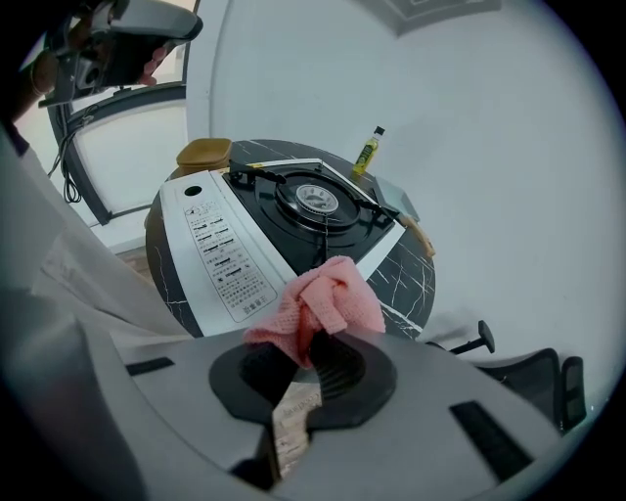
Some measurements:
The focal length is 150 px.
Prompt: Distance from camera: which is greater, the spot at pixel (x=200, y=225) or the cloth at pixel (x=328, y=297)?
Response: the spot at pixel (x=200, y=225)

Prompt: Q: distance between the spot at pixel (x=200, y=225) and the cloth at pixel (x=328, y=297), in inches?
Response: about 5.6 in

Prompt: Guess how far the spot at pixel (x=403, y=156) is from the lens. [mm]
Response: about 685 mm

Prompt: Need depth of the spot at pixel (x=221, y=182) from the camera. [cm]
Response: about 17.9 cm

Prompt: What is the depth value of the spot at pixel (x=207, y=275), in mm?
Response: about 107 mm

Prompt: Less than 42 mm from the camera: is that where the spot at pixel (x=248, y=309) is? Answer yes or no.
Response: no

